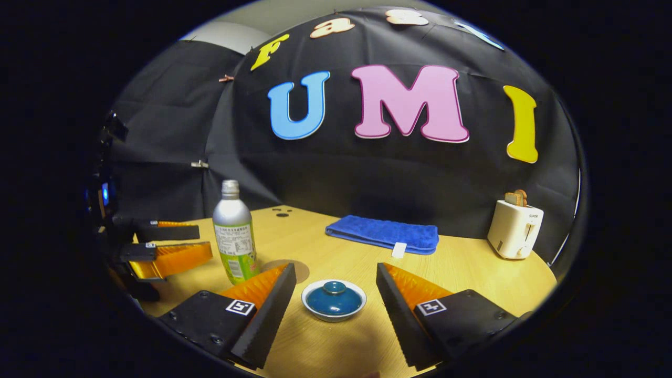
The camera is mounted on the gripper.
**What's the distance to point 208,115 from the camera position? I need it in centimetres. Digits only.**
77

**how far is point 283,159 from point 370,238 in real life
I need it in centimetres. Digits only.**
58

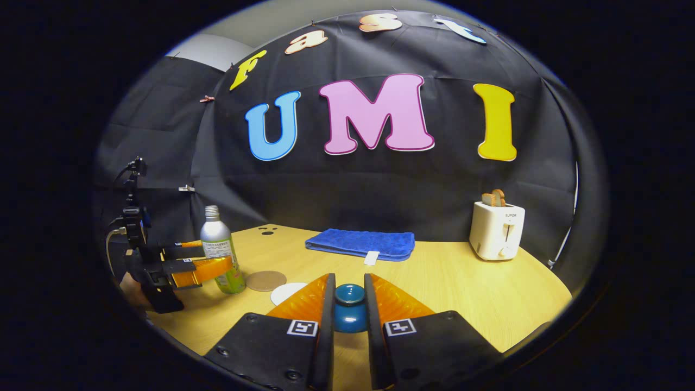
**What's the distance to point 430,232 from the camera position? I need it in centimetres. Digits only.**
59

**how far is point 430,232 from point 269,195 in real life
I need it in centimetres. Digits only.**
75

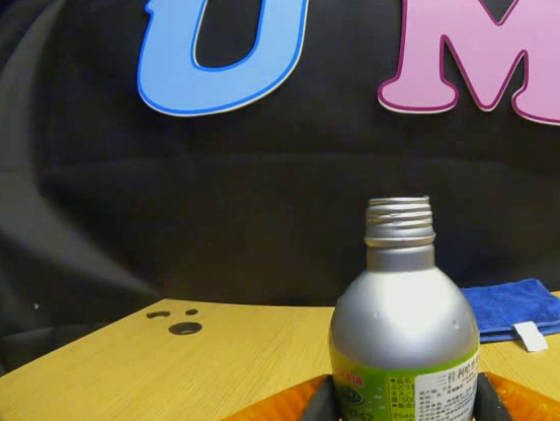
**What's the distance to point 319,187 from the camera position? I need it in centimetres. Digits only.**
45

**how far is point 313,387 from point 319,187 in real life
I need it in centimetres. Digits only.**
35

